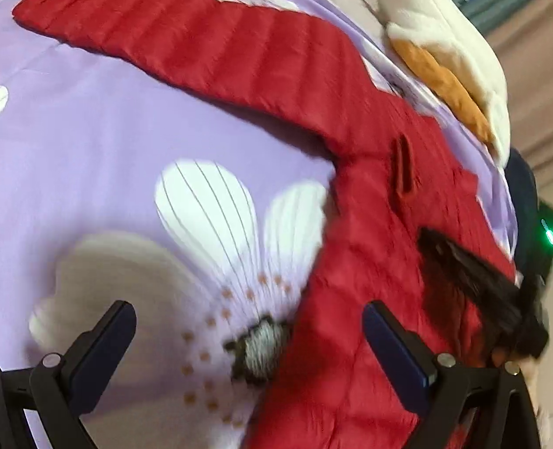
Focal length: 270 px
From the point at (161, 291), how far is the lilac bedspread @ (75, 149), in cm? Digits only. 9.7
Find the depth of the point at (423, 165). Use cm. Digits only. 30.0
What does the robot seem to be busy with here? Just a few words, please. Handling or folding a red garment
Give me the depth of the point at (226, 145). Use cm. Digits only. 18.1
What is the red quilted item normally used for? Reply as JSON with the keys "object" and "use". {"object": "red quilted jacket", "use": "worn over other clothes to keep warm"}
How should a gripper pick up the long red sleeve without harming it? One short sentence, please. Pinch a fold of the fabric gently and lift slowly so it doesn't snag or tear.
